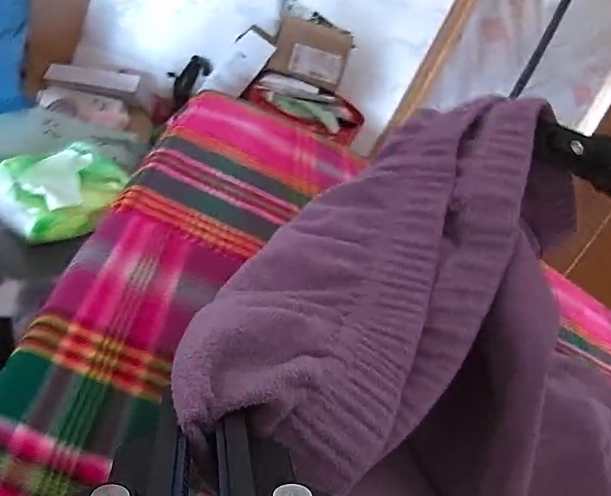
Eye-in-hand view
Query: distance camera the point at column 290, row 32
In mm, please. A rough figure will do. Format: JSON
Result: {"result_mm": 1177}
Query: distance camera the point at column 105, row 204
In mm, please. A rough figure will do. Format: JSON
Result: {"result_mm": 430}
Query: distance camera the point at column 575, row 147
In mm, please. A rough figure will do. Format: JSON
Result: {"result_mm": 200}
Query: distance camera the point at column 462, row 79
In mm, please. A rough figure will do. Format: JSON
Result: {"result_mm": 1626}
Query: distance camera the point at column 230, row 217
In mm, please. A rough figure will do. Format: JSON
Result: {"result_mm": 351}
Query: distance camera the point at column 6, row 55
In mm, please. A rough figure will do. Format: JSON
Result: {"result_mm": 488}
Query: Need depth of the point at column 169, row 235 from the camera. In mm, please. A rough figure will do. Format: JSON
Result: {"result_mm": 299}
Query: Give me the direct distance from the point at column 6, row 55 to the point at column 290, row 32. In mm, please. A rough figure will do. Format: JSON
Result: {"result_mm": 822}
